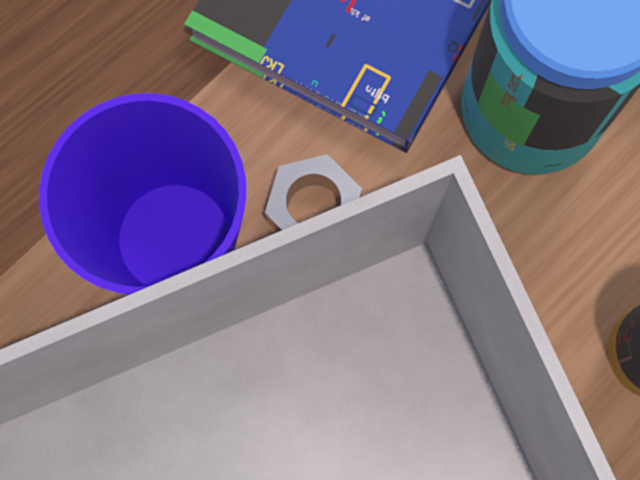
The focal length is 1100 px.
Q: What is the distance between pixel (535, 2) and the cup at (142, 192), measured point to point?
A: 20.3 cm
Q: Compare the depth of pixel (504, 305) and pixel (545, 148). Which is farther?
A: pixel (545, 148)
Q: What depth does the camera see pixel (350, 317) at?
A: 49.6 cm
